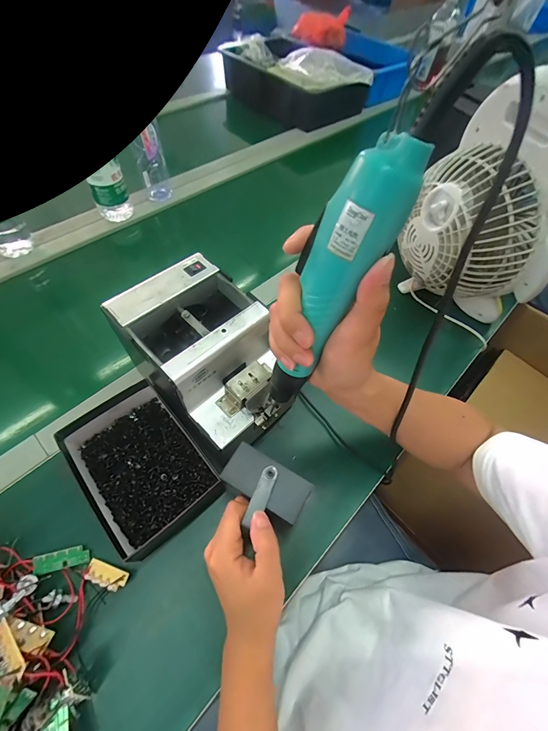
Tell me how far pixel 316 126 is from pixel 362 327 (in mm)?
936

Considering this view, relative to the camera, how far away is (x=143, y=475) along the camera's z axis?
35.4 centimetres

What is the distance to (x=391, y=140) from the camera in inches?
5.87

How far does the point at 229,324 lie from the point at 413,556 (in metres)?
0.477

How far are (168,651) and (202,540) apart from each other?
0.093 m

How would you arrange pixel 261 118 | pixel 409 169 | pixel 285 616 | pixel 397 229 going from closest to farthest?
pixel 409 169 → pixel 397 229 → pixel 285 616 → pixel 261 118

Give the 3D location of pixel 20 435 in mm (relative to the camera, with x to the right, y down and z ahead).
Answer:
(-321, 89, 391)

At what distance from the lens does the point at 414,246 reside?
18.88 inches

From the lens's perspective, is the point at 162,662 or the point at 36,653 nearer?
the point at 36,653

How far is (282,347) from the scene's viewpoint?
23.1 cm

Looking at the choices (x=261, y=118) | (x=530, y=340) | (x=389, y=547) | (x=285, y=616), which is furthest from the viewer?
(x=261, y=118)

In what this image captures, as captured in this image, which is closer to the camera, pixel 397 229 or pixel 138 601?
pixel 397 229

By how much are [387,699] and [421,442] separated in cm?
22.1

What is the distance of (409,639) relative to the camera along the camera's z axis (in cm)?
27.4

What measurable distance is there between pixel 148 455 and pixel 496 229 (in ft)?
1.668

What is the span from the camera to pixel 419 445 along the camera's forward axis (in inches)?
13.76

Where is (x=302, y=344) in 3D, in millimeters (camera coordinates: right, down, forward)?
(20, -15, 218)

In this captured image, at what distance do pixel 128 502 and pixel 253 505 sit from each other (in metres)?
0.156

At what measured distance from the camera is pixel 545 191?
36.5 cm

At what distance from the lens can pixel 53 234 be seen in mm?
577

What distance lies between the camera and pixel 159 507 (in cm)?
33.3

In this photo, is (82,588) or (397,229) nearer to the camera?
(397,229)

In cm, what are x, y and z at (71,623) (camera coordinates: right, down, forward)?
(-18.9, 24.1, 28.8)
